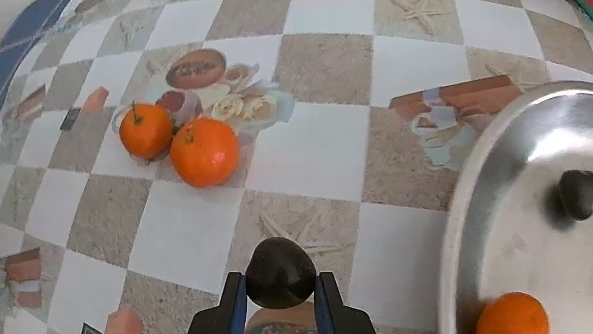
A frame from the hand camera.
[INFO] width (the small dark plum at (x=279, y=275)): 2.6 centimetres
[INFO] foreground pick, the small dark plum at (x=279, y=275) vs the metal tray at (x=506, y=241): the small dark plum
